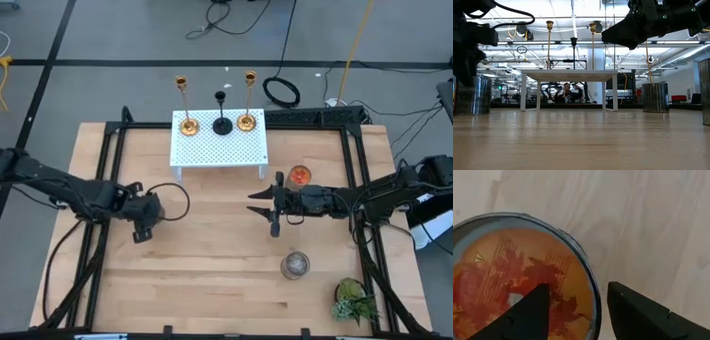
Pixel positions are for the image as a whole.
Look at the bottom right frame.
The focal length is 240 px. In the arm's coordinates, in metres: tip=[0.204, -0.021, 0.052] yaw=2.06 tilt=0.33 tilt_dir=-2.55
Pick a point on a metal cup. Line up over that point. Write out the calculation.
Metal cup: at (486, 284)
Where the gripper would land: (576, 290)
Gap right in the image: about -0.038 m
Gap up in the image: about 0.005 m
Image right, in the arm's axes = (cos(yaw), sin(yaw)) = (cos(2.06), sin(2.06)) = (-0.470, 0.883)
Image up, in the arm's axes = (-sin(yaw), cos(yaw)) = (-0.883, -0.470)
Move = gap right * image right + gap up * image up = -0.038 * (-0.470, 0.883) + 0.005 * (-0.883, -0.470) = (0.013, -0.036) m
Goal = tip + move = (0.204, -0.021) + (0.013, -0.036) = (0.217, -0.057) m
Distance to move = sqrt(0.013^2 + (-0.036)^2) = 0.038 m
Lined up before the move (within 0.02 m)? 0.038 >= 0.02, so no
